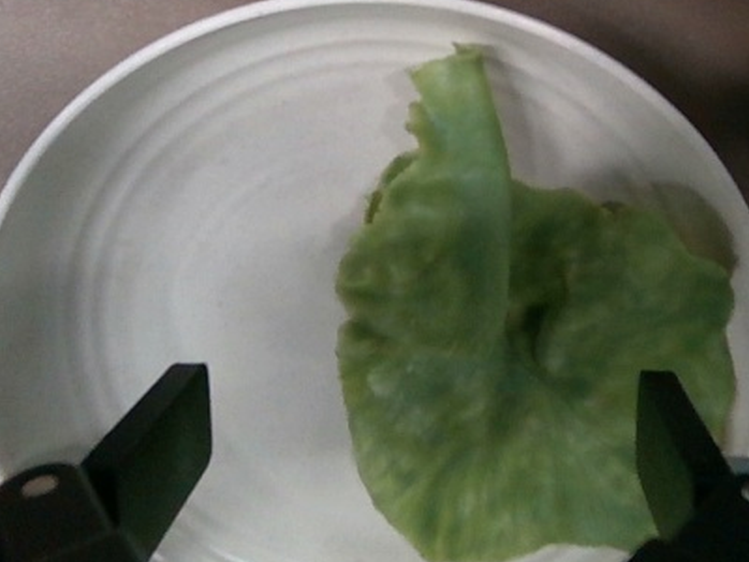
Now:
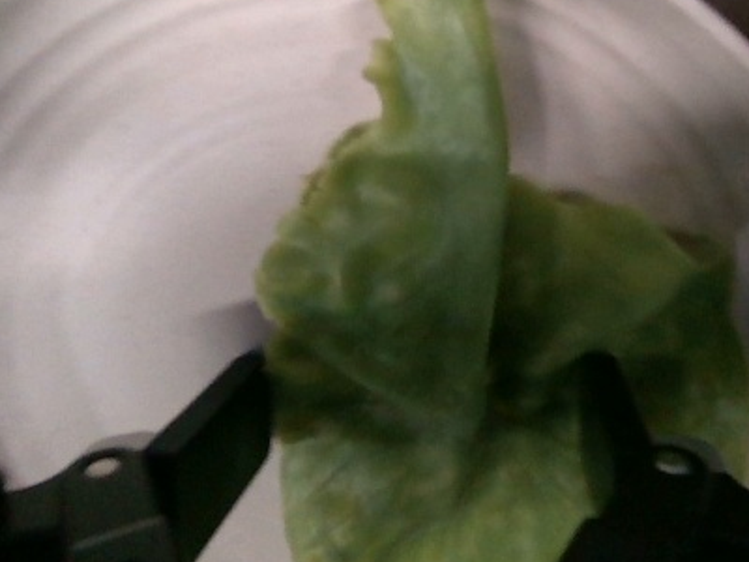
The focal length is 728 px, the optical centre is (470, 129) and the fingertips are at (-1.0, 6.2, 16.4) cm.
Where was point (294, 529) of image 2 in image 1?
[368, 465]
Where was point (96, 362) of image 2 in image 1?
[194, 338]
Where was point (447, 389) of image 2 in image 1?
[479, 340]
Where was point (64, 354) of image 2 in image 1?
[170, 333]
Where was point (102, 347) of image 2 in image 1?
[199, 326]
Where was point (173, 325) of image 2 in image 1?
[255, 308]
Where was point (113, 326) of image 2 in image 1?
[208, 311]
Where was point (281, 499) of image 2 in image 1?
[352, 445]
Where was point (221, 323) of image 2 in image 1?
[293, 306]
